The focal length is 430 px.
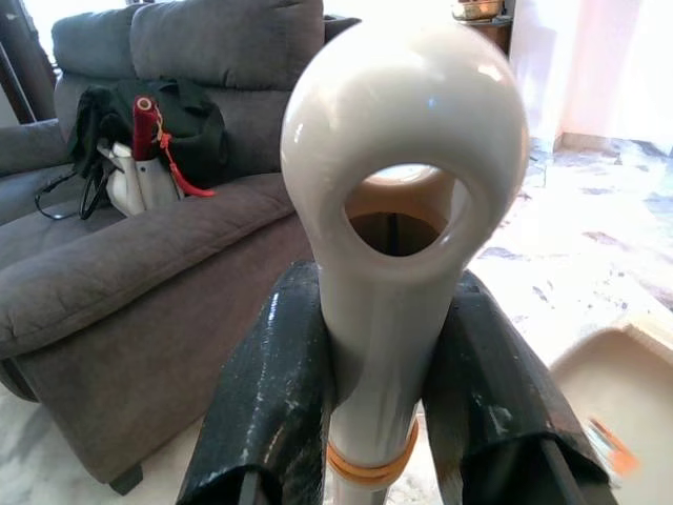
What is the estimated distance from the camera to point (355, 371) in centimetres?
7.5

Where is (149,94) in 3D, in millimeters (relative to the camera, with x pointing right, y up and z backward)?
(-426, 353, -953)

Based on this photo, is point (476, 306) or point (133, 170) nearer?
point (476, 306)

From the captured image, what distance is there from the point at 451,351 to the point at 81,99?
3.927 feet

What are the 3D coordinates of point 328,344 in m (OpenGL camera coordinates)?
(-0.002, -0.016, -0.072)

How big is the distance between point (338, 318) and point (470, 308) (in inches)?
0.88

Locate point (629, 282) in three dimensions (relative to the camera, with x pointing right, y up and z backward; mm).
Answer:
(893, -93, -1321)

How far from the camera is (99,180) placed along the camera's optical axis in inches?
40.02

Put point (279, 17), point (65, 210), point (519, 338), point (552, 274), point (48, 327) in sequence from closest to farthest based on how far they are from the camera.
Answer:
point (519, 338) < point (48, 327) < point (279, 17) < point (65, 210) < point (552, 274)

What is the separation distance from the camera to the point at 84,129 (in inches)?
40.08

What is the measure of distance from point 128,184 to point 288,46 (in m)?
0.46

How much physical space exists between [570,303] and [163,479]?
1163mm

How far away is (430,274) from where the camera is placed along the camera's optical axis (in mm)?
60

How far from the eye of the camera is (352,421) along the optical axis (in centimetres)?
9.0

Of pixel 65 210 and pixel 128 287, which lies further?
pixel 65 210

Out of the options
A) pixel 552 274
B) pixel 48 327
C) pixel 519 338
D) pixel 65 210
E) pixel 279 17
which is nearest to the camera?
pixel 519 338

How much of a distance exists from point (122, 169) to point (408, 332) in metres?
1.02

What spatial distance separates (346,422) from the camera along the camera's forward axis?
92 millimetres

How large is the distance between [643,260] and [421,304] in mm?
1669

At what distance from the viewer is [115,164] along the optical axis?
3.130 feet

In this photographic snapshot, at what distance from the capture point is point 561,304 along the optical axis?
1.26m

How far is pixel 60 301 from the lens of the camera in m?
0.64

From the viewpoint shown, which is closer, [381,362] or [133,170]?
[381,362]
